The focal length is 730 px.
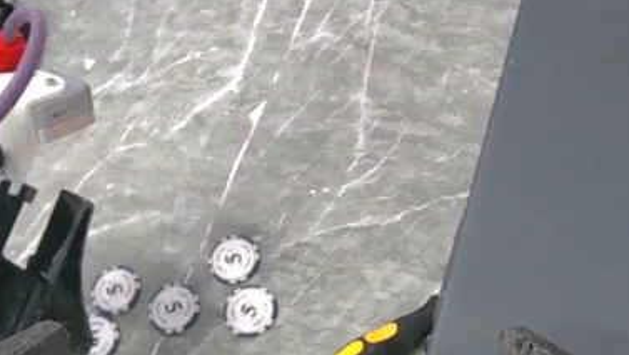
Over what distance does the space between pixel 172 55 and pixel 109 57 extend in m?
0.06

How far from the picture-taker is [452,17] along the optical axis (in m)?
0.62

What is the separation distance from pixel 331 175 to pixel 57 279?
23.8 cm

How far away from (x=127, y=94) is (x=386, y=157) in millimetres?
241

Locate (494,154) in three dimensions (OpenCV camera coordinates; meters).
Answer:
(0.050, -0.006, 0.202)

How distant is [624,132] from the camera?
0.649 feet

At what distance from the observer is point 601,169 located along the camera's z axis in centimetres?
19.4

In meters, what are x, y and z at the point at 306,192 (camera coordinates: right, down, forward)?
(-0.007, 0.013, 0.567)

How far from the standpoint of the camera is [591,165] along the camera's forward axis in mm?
195

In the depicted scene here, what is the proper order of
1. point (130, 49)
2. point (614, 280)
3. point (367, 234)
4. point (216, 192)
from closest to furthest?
point (614, 280)
point (367, 234)
point (216, 192)
point (130, 49)

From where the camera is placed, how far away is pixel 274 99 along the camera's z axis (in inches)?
24.24

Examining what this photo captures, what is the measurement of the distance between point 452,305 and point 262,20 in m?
0.51

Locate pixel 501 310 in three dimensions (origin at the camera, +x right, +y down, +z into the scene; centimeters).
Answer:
(4.7, 3.4, 18.1)

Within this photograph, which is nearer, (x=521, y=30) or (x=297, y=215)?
(x=521, y=30)

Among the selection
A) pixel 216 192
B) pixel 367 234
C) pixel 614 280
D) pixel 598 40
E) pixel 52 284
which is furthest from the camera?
pixel 216 192

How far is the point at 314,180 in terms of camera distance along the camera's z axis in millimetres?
571

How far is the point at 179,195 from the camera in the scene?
58.7 centimetres

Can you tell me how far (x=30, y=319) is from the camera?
39.6 centimetres

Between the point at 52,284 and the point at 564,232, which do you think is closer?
the point at 564,232

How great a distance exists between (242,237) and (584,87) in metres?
0.38

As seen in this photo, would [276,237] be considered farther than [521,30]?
Yes

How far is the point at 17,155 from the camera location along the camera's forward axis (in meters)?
0.39

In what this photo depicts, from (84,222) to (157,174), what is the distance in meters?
0.20
